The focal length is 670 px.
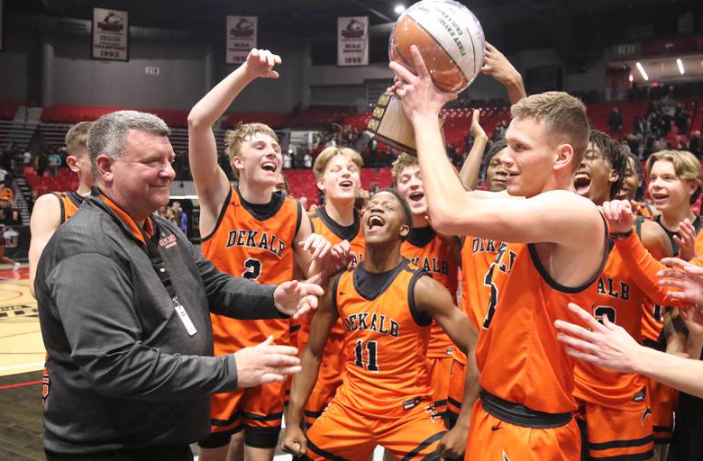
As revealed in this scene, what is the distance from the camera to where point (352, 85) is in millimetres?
32518

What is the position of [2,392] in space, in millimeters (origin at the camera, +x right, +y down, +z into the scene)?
(-3372, 1562, 6494)

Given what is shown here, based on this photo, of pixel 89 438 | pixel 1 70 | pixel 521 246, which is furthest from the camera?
pixel 1 70

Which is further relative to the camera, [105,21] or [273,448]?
[105,21]

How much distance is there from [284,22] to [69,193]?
29.1 meters

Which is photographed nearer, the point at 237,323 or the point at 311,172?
the point at 237,323

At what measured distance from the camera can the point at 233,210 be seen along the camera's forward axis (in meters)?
3.93

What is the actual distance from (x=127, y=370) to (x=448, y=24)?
1.67 metres

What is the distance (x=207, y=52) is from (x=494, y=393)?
30456 mm

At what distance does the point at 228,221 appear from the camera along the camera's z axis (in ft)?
12.8

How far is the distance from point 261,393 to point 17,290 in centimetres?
1016

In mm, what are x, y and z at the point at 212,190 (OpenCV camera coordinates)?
(-801, -231, 3873)

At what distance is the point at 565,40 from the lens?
84.6 ft

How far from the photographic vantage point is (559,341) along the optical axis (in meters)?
2.56

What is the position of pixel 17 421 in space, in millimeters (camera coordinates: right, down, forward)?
(-2792, 1601, 5625)

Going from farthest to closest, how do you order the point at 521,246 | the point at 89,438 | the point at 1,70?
1. the point at 1,70
2. the point at 521,246
3. the point at 89,438

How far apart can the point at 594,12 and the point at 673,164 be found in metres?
23.7

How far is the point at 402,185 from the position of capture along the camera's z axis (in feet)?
14.4

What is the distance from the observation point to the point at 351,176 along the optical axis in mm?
4460

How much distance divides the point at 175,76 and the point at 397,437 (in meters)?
29.5

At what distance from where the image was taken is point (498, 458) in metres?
2.55

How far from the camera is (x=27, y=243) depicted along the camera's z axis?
661 inches

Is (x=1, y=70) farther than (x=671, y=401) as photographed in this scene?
Yes
